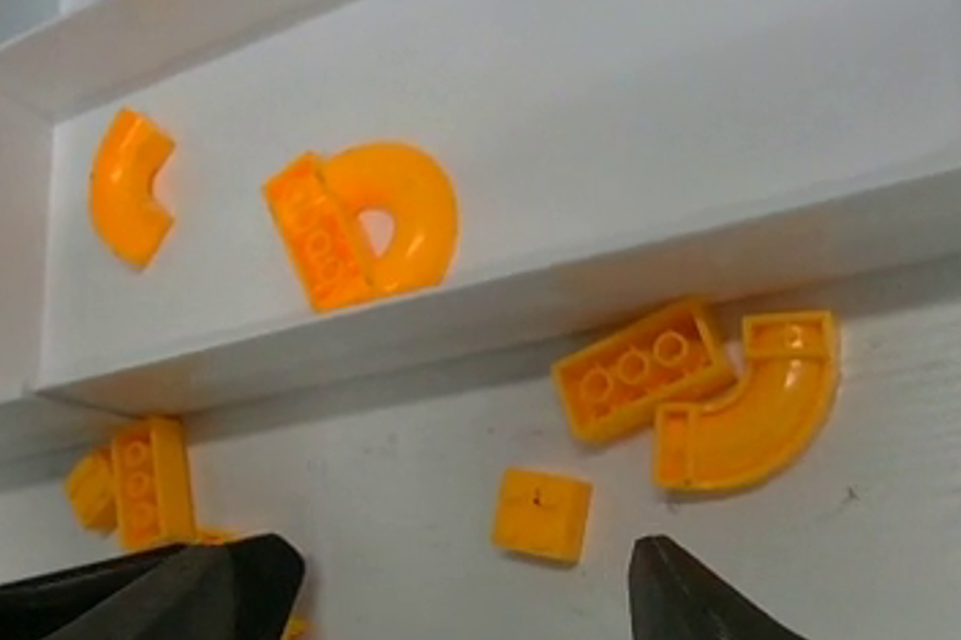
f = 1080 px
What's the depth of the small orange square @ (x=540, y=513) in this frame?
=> 210 millimetres
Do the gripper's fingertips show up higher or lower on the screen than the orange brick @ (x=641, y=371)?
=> lower
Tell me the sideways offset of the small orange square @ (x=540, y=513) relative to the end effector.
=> right: 19 millimetres
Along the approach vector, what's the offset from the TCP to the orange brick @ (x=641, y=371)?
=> 60 millimetres
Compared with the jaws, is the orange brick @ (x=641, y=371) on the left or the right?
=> right
